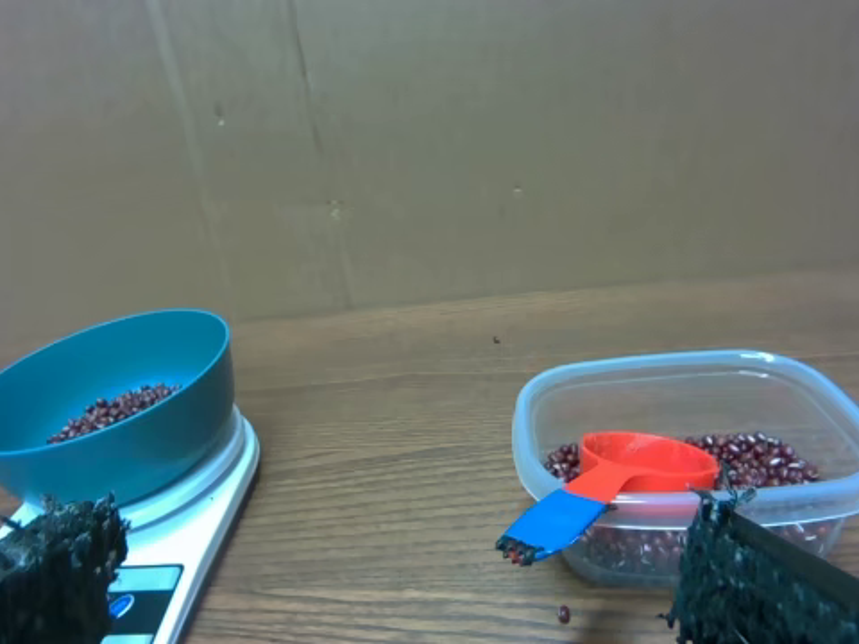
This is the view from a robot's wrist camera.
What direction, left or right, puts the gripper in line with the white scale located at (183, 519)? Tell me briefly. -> Left, I think.
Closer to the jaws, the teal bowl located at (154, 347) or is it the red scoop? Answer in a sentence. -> Closer one's the red scoop.
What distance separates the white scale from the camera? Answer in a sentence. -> It's about 13.7 inches away.
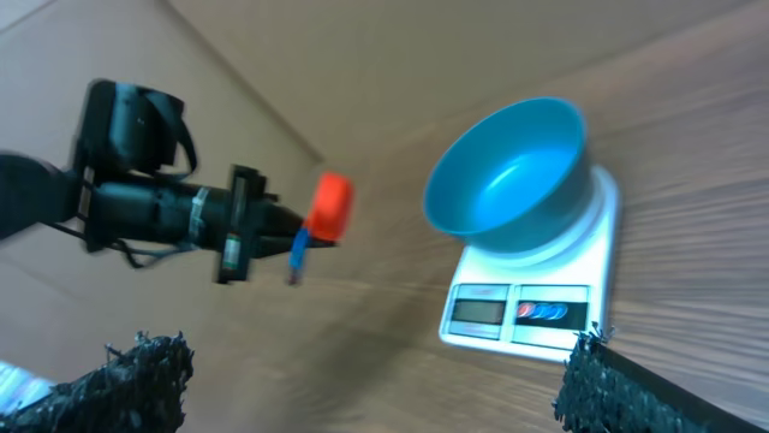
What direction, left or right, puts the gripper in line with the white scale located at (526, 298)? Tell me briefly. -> Right, I think.
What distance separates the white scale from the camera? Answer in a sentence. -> It's about 13.9 inches away.
